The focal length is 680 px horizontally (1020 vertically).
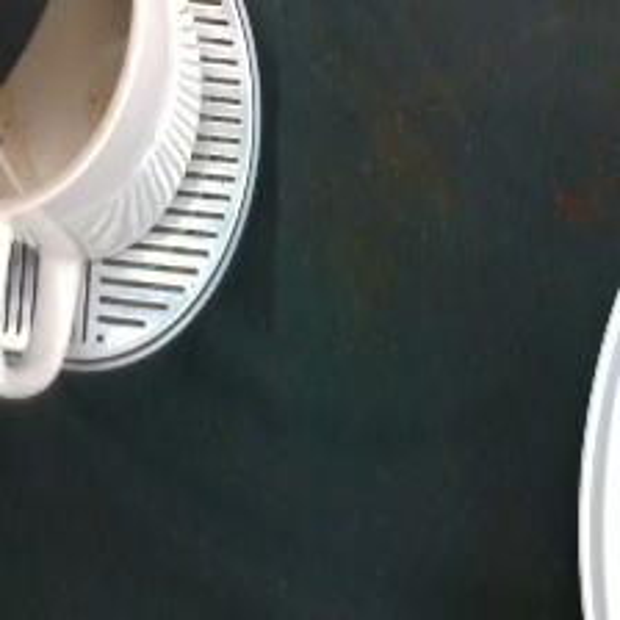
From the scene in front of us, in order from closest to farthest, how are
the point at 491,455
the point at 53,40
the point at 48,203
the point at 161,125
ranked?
the point at 48,203
the point at 161,125
the point at 53,40
the point at 491,455

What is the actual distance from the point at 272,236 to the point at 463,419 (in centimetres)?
10.6

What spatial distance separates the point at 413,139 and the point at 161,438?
151mm

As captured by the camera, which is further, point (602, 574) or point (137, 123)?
point (602, 574)

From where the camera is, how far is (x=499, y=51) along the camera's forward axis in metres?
0.33

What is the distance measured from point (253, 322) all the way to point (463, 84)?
4.94 inches

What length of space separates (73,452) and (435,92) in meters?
0.20

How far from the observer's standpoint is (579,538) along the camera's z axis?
1.021 ft

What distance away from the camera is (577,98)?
1.069 feet

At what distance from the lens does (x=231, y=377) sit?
0.32 metres

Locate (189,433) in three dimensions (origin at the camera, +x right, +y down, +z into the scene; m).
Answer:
(-0.061, 0.038, 0.316)

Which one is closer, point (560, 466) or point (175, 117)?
point (175, 117)

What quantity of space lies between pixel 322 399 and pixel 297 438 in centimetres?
1.7

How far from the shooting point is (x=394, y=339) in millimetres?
320

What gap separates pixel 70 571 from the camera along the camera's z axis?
1.027 feet

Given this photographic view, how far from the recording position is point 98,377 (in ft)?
1.04

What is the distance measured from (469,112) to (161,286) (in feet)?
0.50

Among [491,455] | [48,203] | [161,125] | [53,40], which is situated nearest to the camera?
[48,203]

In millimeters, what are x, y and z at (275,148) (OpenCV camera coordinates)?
(-21, -51, 322)

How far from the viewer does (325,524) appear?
31.5 cm

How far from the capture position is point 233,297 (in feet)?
1.05

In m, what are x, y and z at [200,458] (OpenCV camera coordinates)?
(-0.055, 0.046, 0.316)

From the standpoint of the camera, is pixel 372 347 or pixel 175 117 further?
pixel 372 347
